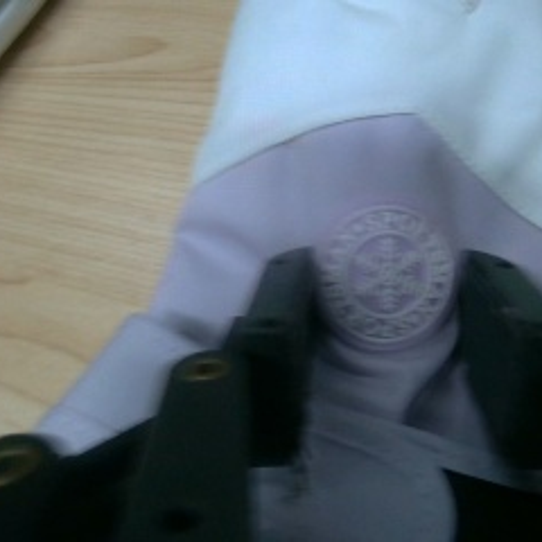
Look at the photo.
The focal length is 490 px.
How wide is the round embossed badge @ (387,274), for grasping purposes? [inches] Answer: 1.1
Distance of the round embossed badge @ (387,274) from the lens? [inches] Answer: 3.7
